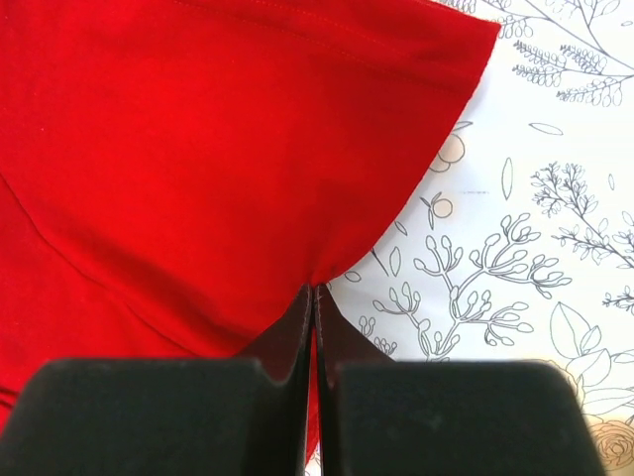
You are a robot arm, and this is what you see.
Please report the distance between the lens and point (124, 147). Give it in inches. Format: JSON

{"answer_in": 5.7}

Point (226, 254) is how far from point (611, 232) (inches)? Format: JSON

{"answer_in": 5.4}

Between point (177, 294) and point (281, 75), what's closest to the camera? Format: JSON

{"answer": "point (281, 75)"}

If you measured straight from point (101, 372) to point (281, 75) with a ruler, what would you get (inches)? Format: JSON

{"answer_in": 4.5}

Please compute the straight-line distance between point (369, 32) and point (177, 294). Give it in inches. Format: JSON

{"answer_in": 4.7}

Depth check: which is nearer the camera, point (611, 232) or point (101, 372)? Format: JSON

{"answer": "point (101, 372)"}

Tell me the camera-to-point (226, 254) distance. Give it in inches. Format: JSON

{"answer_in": 5.9}

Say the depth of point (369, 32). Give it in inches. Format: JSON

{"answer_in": 4.7}

